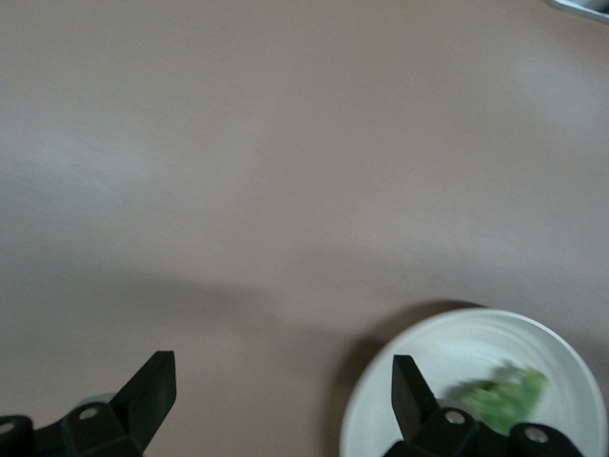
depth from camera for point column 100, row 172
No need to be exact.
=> 263 mm
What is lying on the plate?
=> A green piece that looks like lettuce is lying on the plate.
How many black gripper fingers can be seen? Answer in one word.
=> Two
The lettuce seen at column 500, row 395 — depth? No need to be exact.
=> 269 mm
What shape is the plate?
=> The plate is round.
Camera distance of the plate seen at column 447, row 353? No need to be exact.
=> 273 mm
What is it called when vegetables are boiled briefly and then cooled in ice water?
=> Blanching
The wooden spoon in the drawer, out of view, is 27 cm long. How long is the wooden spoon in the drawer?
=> The wooden spoon is 27 cm long.
